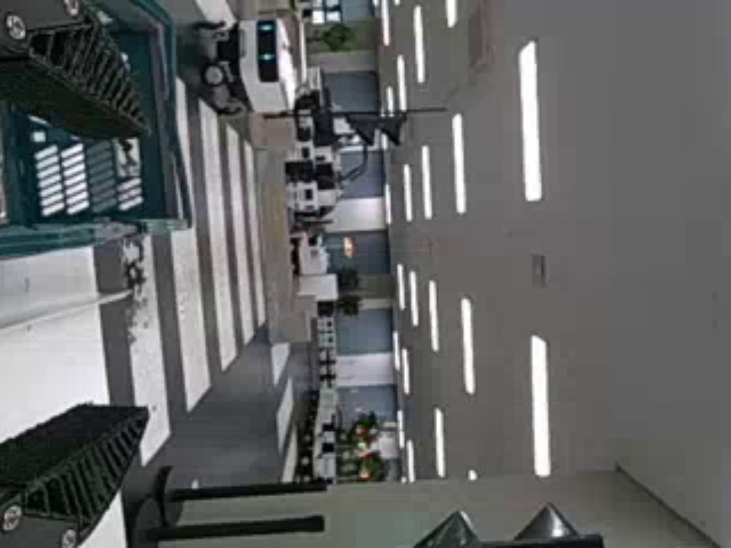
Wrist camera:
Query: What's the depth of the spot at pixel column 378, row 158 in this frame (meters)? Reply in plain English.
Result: The spot at pixel column 378, row 158 sits 14.107 m from the camera.
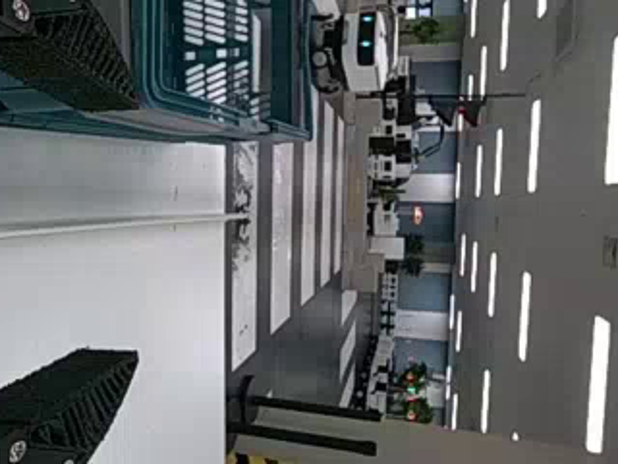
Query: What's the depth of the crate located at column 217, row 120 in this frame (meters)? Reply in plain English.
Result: The crate located at column 217, row 120 sits 0.248 m from the camera.
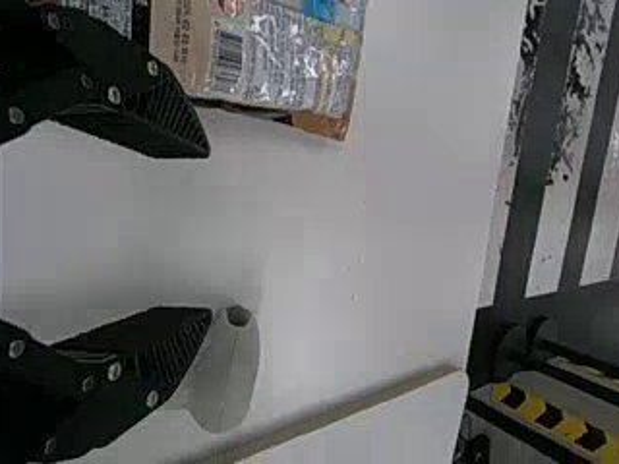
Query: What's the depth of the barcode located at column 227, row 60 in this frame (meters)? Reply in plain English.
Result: The barcode located at column 227, row 60 sits 0.241 m from the camera.
